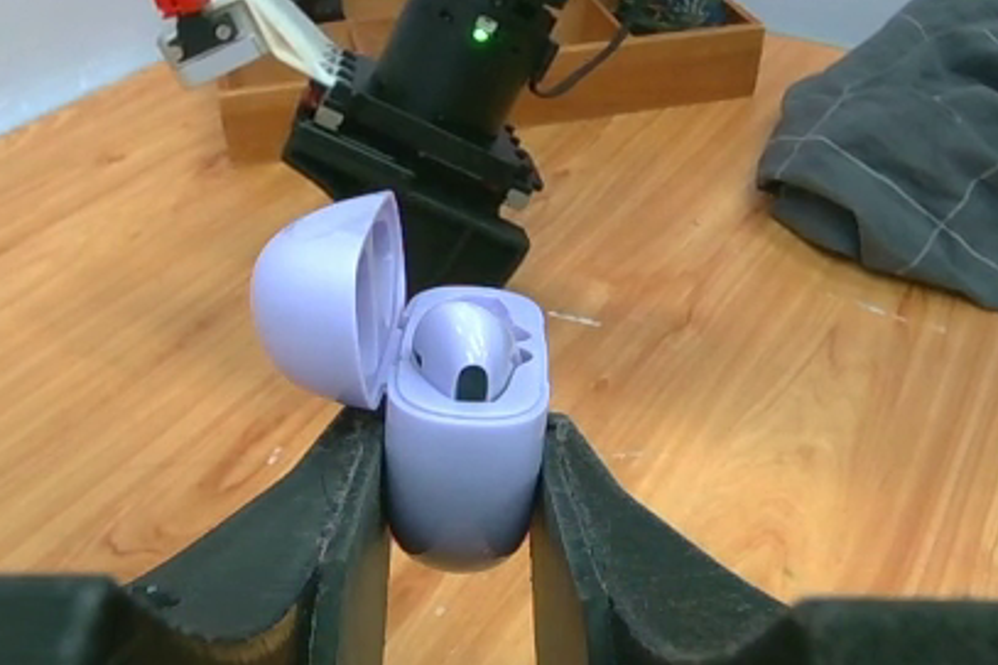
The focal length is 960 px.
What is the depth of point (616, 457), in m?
0.391
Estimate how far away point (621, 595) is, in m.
0.076
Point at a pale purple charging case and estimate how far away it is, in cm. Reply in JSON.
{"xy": [339, 327], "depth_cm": 11.2}
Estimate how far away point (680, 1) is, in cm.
62.0
